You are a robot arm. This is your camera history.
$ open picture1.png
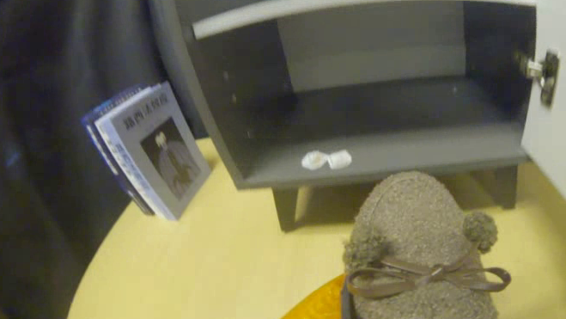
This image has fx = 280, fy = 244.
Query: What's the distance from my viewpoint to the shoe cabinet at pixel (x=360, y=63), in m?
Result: Roughly 0.494 metres.
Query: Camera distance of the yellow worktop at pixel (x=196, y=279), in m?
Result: Roughly 0.391 metres.
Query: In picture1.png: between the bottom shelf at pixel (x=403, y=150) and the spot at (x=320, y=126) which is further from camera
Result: The spot at (x=320, y=126).
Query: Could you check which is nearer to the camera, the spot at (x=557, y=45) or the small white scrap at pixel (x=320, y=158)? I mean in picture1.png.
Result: The spot at (x=557, y=45).
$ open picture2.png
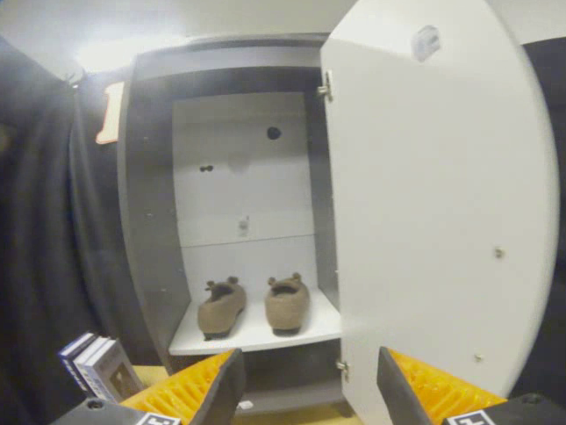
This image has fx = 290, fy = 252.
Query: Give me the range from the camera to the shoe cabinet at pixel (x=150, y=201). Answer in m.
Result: Roughly 0.510 metres.
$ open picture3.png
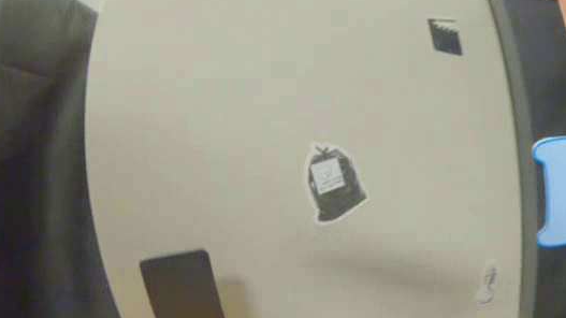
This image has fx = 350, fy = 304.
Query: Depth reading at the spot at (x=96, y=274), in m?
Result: Roughly 0.805 metres.
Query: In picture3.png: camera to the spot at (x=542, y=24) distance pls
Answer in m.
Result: Roughly 0.669 metres.
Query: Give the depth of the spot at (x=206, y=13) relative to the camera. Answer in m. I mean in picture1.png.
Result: Roughly 0.264 metres.
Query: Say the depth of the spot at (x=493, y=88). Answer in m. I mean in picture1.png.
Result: Roughly 0.324 metres.
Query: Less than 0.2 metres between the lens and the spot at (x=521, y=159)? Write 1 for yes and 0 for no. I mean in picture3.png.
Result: 0
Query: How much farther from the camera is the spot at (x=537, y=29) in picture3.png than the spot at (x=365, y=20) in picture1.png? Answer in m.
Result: 0.242 metres.
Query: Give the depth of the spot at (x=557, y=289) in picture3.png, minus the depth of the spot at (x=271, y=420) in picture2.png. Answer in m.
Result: 0.127 metres.
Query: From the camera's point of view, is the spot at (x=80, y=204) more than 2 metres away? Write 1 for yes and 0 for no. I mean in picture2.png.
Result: 0
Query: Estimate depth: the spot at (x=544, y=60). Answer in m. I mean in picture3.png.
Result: Roughly 0.670 metres.
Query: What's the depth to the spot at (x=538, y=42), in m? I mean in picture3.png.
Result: Roughly 0.675 metres.
